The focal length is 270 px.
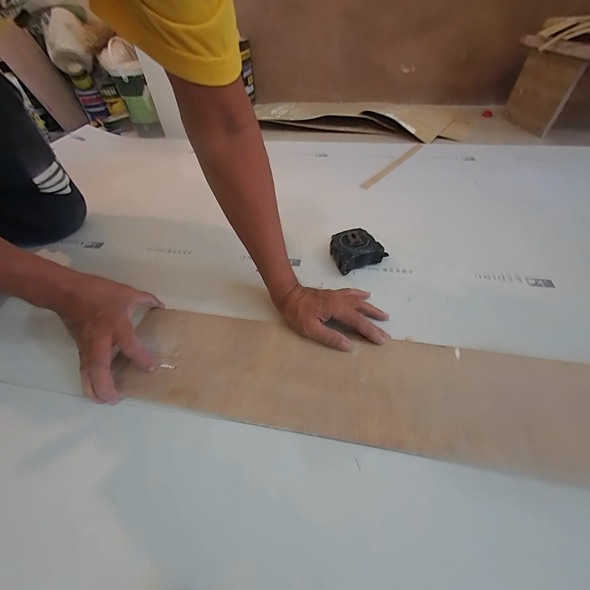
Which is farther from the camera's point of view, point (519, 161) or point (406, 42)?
point (406, 42)

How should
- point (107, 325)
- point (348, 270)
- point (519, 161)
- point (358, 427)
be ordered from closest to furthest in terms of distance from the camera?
1. point (358, 427)
2. point (107, 325)
3. point (348, 270)
4. point (519, 161)

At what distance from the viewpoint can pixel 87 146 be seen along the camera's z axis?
931 millimetres

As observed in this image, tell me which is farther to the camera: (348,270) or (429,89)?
(429,89)

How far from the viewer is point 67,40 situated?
3.392ft

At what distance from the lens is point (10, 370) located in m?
0.384

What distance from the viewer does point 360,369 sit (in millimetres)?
356

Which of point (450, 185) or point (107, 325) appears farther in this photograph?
point (450, 185)

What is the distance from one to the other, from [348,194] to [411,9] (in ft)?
2.907

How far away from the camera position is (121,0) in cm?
22.1

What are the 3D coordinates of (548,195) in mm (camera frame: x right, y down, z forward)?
(658, -259, 709)

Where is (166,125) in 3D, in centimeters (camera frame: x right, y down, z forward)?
(-45.3, -59.6, 95.9)

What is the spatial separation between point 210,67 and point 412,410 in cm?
40.5

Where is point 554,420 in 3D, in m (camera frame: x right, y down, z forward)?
(0.292, 0.141, 0.307)

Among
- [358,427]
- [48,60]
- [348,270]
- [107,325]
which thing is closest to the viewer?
[358,427]

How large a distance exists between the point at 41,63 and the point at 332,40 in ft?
3.696

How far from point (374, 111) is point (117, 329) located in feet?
3.461

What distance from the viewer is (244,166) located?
12.53 inches

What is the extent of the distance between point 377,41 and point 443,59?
0.938ft

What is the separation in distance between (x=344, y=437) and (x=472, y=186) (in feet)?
2.535

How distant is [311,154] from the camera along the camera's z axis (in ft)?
2.831

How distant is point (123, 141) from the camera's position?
3.310 ft

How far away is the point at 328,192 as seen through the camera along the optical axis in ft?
2.850
